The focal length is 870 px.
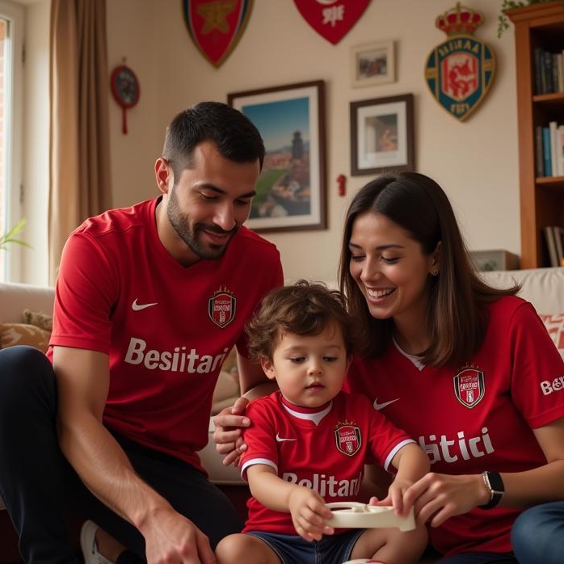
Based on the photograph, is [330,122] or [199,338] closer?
[199,338]

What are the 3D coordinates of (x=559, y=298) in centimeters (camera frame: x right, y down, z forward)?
(98, 6, 303)

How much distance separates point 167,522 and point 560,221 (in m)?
3.17

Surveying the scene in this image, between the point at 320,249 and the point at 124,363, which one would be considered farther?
the point at 320,249

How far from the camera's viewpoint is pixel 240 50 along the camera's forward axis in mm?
4858

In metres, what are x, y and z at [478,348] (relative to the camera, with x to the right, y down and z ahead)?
(0.39, 0.13, 1.70)

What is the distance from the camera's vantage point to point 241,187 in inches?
71.8

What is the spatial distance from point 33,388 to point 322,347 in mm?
568

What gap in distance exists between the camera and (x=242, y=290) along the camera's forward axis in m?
1.97

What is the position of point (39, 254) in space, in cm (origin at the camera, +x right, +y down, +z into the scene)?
(-122, -13, 442)

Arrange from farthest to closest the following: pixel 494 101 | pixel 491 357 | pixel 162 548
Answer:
1. pixel 494 101
2. pixel 491 357
3. pixel 162 548

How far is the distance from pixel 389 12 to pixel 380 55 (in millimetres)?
219

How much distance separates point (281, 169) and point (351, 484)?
10.2 feet

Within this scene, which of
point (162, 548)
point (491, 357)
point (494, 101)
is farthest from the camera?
point (494, 101)

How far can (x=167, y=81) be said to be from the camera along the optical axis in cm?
506

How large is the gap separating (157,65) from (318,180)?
1274 mm

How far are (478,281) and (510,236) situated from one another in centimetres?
244

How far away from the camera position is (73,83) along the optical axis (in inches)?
171

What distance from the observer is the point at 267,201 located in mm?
4689

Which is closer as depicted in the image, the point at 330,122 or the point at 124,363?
the point at 124,363

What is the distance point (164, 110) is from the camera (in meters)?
5.06

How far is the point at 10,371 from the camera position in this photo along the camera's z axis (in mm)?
1685

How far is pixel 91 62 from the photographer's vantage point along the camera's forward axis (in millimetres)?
4483
